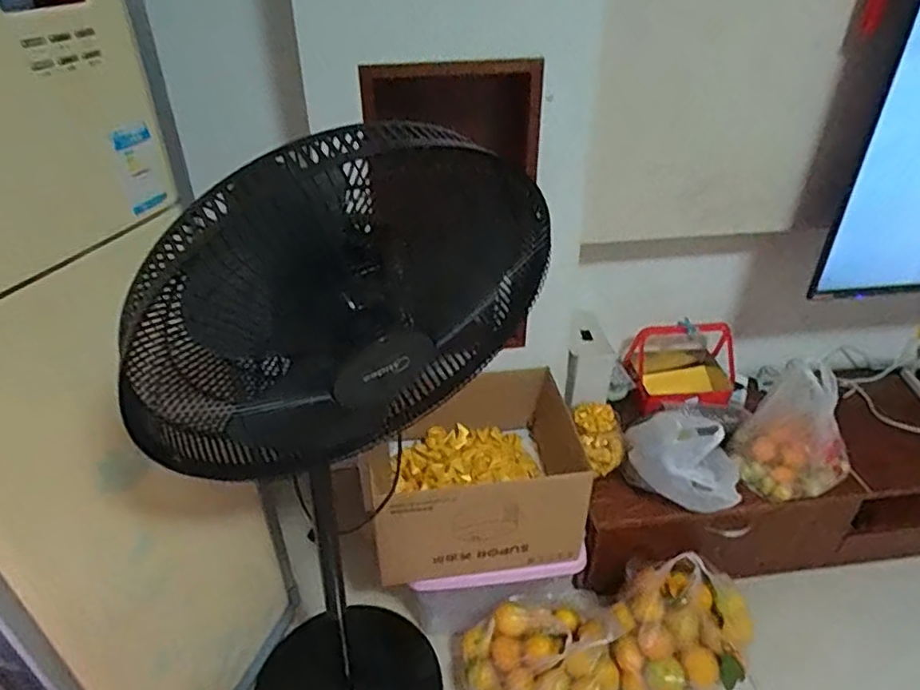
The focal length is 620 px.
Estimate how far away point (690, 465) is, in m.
1.20
